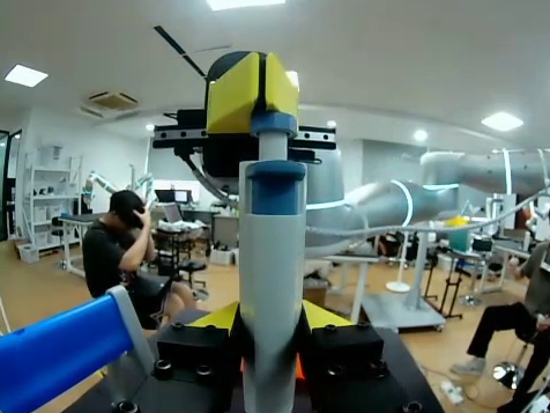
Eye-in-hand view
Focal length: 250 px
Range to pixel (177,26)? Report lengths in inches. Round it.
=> 64 inches
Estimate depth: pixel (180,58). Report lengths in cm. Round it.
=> 222 centimeters
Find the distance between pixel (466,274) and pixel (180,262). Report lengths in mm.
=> 4683 millimeters
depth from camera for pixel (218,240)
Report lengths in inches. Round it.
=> 158 inches
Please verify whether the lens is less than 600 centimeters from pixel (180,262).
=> yes
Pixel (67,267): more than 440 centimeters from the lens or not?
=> no
